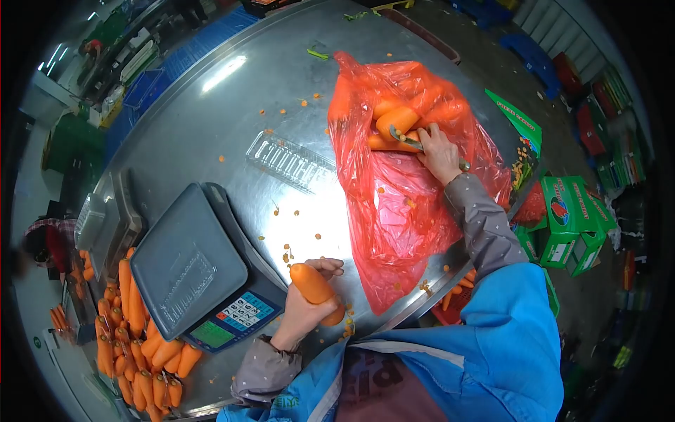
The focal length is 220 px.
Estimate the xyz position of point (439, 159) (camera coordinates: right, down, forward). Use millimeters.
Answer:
(219, -115, 387)

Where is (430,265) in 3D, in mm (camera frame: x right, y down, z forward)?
(230, 113, 449)

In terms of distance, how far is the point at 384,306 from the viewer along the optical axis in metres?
0.443

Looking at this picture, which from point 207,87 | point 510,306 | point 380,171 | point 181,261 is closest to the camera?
point 510,306

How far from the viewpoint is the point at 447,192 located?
0.351 meters

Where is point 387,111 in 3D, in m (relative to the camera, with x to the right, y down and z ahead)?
(0.123, -0.226, 0.419)

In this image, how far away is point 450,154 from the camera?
14.84 inches

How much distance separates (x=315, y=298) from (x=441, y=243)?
12.56 inches

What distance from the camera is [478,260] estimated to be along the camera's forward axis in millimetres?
301

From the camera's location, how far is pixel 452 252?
1.458 ft

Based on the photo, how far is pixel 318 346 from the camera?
0.465m

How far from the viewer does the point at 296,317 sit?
0.272m

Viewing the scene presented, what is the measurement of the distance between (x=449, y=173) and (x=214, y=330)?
2.052 ft

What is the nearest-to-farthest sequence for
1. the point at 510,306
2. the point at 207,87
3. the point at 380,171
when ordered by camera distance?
the point at 510,306 < the point at 380,171 < the point at 207,87

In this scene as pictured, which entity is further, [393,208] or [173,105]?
[173,105]

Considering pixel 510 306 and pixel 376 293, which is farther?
pixel 376 293

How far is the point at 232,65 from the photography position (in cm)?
57.2

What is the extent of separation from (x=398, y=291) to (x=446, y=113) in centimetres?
41.5

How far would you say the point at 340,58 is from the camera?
448 mm

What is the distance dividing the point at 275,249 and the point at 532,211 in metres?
1.024

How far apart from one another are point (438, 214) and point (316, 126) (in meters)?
0.369

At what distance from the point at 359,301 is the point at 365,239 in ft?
0.502
